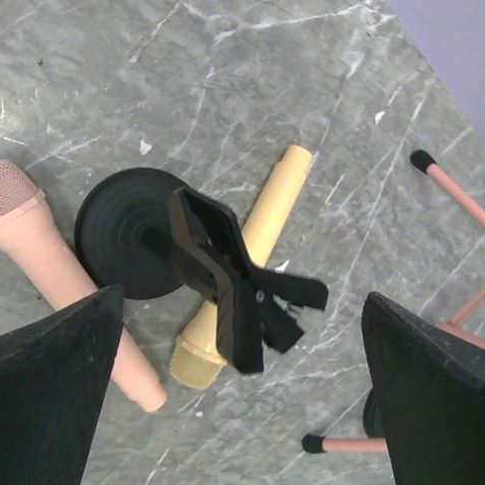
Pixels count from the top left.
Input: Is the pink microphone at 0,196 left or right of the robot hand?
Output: It's left for the pink microphone at 0,196.
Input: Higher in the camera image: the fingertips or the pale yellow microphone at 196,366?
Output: In the camera image, the fingertips appear higher than the pale yellow microphone at 196,366.
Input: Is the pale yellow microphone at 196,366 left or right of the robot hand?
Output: It's left for the pale yellow microphone at 196,366.
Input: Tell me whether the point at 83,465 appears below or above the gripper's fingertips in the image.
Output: The point at 83,465 appears below the gripper's fingertips in the image.
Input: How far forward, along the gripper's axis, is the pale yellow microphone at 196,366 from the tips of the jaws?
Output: Roughly 7.2 cm.
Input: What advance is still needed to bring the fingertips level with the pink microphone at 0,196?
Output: Still 11.4 cm.
